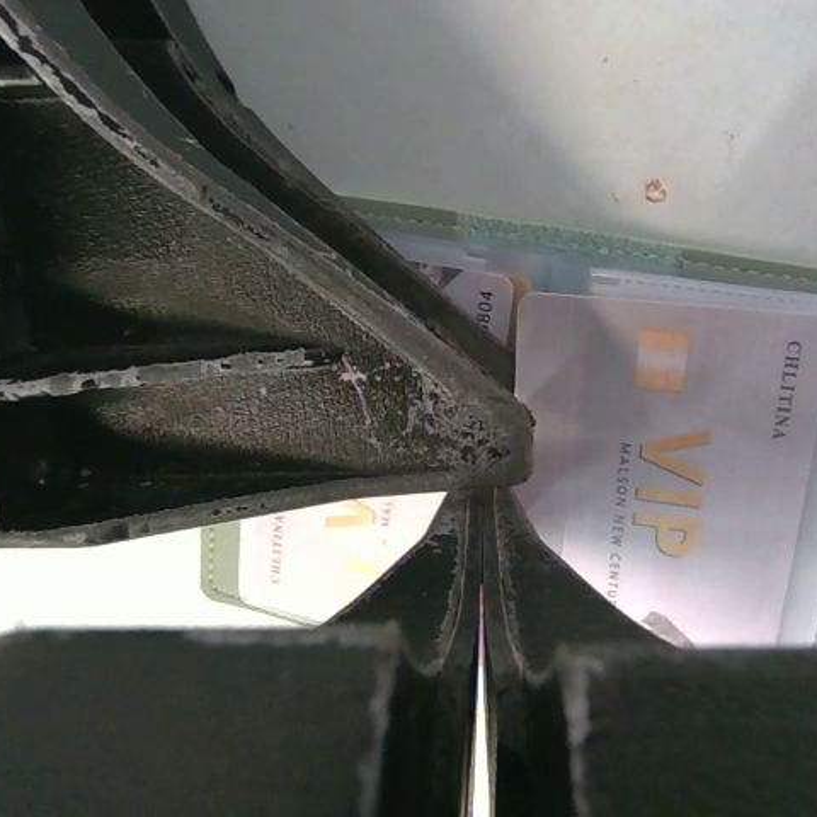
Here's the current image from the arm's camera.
Compared with the fingertips, the white credit card @ (671,390) sits off to the side by 0.04 m right.
